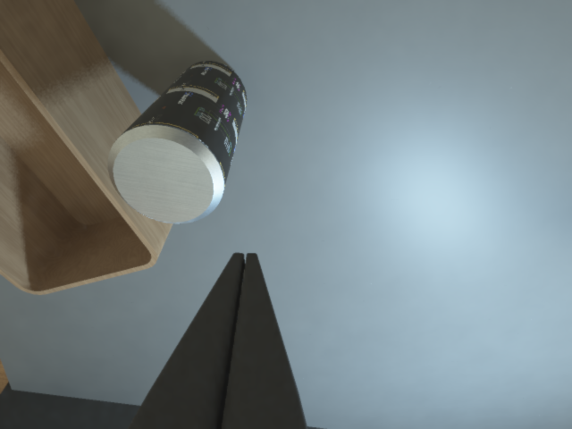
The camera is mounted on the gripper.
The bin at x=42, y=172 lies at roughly 29.2cm from the camera.
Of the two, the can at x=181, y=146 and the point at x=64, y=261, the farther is the point at x=64, y=261.
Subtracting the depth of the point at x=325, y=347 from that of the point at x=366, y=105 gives -21.0cm.
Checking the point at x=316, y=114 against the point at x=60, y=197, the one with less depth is the point at x=316, y=114.
